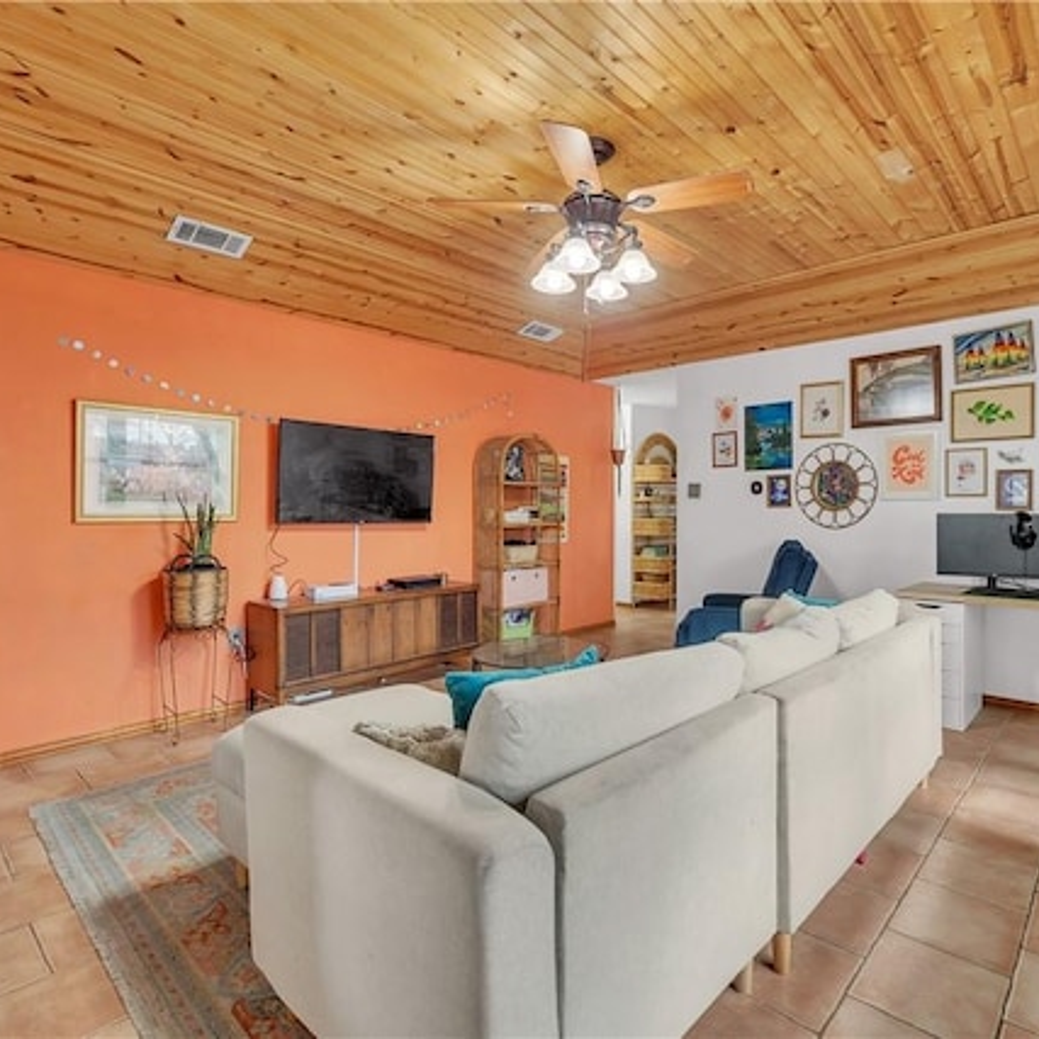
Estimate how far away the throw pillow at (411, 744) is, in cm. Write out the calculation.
Edge pixels: (356, 724), (461, 760)
Real span: about 26.1 cm
Apparent span = sqrt((461 - 356)^2 + (760 - 724)^2) = 111 px
Focal length: about 660 px
Distance from the camera = focal length * real span / apparent span = 660 * 26.1 / 111 = 155.2 cm
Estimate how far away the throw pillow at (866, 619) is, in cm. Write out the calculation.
Edge pixels: (838, 628), (900, 604)
Real span: about 26.0 cm
Apparent span = sqrt((900 - 838)^2 + (628 - 604)^2) = 66 px
Distance from the camera = focal length * real span / apparent span = 660 * 26.0 / 66 = 260.0 cm
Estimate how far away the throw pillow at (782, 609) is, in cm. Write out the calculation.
Edge pixels: (757, 626), (804, 600)
Real span: about 22.9 cm
Apparent span = sqrt((804 - 757)^2 + (626 - 600)^2) = 54 px
Distance from the camera = focal length * real span / apparent span = 660 * 22.9 / 54 = 279.9 cm
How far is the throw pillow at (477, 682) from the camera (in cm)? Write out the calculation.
Edge pixels: (445, 689), (602, 658)
Real span: about 39.3 cm
Apparent span = sqrt((602 - 445)^2 + (689 - 658)^2) = 160 px
Distance from the camera = focal length * real span / apparent span = 660 * 39.3 / 160 = 162.1 cm
